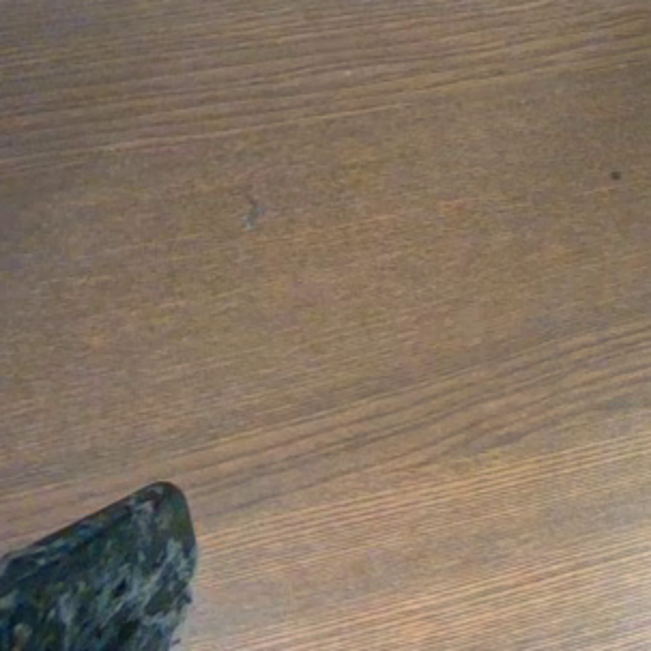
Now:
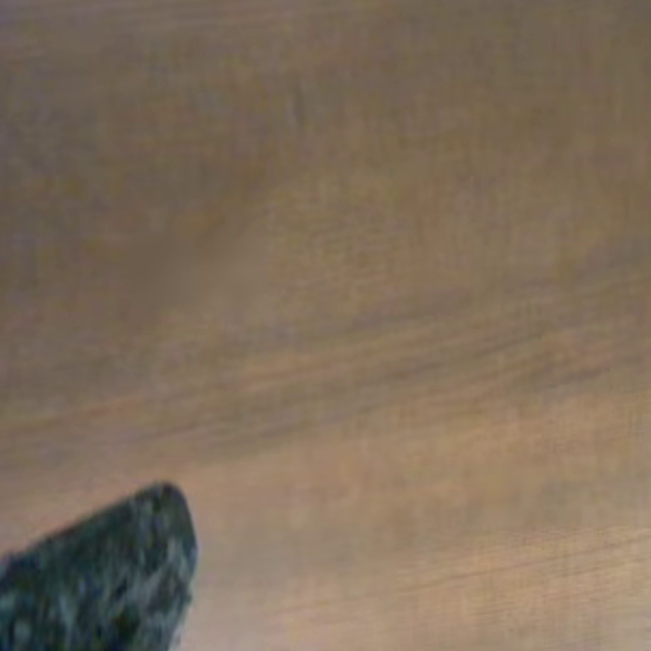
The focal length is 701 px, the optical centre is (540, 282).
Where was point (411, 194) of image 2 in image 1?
[356, 289]
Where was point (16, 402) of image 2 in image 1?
[16, 490]
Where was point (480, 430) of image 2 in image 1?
[423, 491]
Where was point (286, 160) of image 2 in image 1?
[245, 263]
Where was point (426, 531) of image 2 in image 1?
[381, 578]
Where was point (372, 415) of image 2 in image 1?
[331, 483]
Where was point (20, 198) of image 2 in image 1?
[5, 307]
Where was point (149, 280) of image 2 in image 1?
[128, 376]
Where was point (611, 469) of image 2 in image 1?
[533, 516]
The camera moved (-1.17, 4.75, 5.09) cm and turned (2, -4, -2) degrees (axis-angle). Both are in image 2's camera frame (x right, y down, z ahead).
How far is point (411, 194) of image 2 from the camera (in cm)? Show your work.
In image 1: (356, 289)
Lens distortion: small
Corrected for the turn = (356, 289) rotated by (-2, 4, 2) degrees = (407, 308)
Parallax in y = 308 − 194 = 114 px
Pixels from centre = 308 − 282 = 26 px
Depth = (focal length × move down − pixels from centre × move ahead) ÷ parallax = (701 × 4.75 − 26 × 5.09) ÷ 114 = (3329.75 − 132.34) ÷ 114 = 3197.41 ÷ 114 = 28.0 cm
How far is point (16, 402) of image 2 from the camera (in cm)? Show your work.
In image 1: (16, 490)
Lens distortion: too large to triangulate
Depth ≈ 25.8 cm
